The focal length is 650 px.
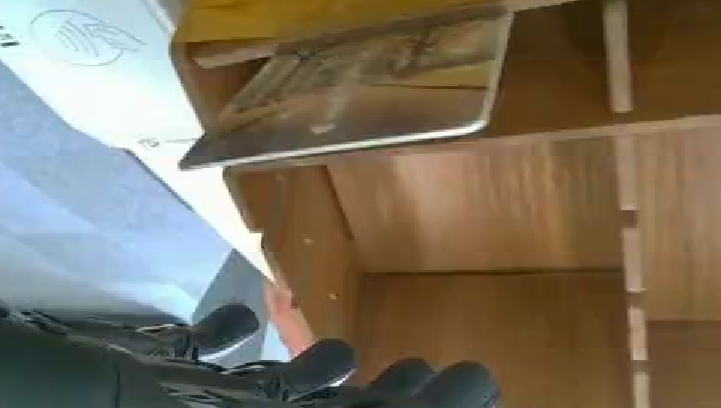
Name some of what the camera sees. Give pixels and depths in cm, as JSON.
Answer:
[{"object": "white sensor", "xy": [89, 23], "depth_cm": 21.4}, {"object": "card", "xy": [359, 89], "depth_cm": 12.0}]

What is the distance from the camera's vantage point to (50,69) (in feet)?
0.782

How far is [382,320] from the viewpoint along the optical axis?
252 mm

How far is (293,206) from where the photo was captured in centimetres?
21.2

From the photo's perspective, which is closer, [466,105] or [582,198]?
[466,105]

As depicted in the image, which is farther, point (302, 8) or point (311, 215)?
point (311, 215)

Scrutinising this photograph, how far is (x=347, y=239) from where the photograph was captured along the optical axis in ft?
0.831

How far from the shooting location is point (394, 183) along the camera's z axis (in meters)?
0.233

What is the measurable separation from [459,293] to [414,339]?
0.96 inches

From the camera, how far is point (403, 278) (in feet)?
0.849

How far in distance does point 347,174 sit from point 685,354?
0.442 ft

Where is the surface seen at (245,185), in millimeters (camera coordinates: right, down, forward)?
(-34, -5, 186)

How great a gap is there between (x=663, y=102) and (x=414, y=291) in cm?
13.4

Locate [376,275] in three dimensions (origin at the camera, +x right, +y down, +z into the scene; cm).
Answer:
(0.6, 2.9, 26.4)

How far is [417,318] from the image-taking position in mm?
247

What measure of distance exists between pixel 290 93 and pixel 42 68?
0.154 m

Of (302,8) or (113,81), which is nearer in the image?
(302,8)

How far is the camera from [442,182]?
0.226 metres
